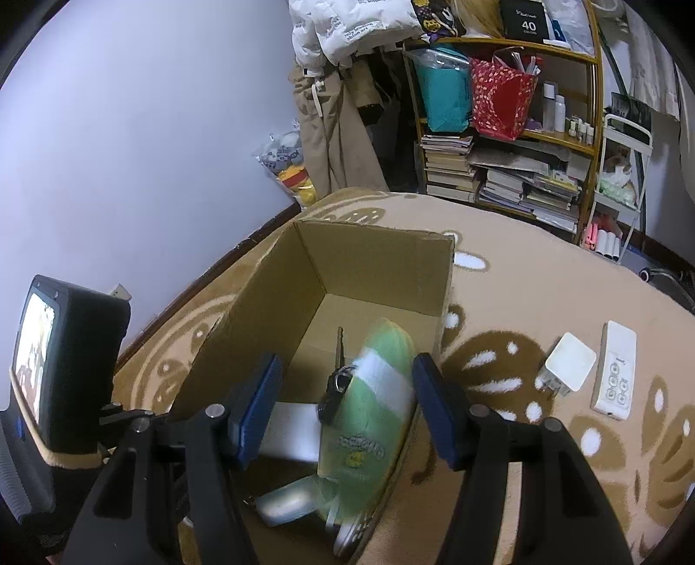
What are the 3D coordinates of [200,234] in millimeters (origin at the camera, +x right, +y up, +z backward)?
(-629, 233, -1019)

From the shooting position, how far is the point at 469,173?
85.5cm

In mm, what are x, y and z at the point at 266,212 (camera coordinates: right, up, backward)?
(-383, 367, -1217)

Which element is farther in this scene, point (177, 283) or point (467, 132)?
point (177, 283)

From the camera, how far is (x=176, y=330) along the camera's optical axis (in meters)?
0.362

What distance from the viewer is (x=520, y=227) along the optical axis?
33.0 centimetres

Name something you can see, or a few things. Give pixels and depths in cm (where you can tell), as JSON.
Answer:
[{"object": "white adapter", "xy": [569, 363], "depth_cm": 17.0}, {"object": "carpet", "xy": [543, 270], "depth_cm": 26.8}, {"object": "cardboard box", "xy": [378, 257], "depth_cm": 23.0}, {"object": "green oval Pochacco remote", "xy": [372, 417]}]

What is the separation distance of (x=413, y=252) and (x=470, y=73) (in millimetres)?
778

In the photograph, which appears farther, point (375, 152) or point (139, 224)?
point (375, 152)

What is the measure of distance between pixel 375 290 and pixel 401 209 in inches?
8.27

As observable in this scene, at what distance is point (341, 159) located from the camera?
100.2cm

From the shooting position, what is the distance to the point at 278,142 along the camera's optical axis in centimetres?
100.9

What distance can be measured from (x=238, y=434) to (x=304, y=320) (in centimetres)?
21.2

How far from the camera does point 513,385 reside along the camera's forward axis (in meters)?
0.195

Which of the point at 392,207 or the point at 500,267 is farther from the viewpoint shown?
the point at 392,207

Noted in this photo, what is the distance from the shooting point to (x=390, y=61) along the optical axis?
0.770 m

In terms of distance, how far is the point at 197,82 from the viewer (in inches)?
27.73

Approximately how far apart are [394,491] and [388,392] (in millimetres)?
92
